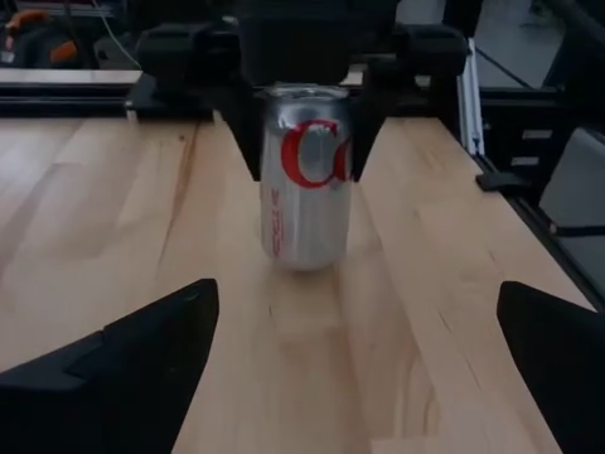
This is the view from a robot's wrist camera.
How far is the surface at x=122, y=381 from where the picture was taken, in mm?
66 millimeters from the camera.
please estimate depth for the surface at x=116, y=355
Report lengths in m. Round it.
The depth is 0.07 meters.
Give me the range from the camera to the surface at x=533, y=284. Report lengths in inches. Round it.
It's roughly 13 inches from the lens.
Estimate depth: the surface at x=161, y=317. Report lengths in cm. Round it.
I'd estimate 8 centimeters.
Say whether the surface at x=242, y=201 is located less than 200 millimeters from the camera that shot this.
No.
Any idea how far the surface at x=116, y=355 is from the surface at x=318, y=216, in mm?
Straight line: 215 millimeters.
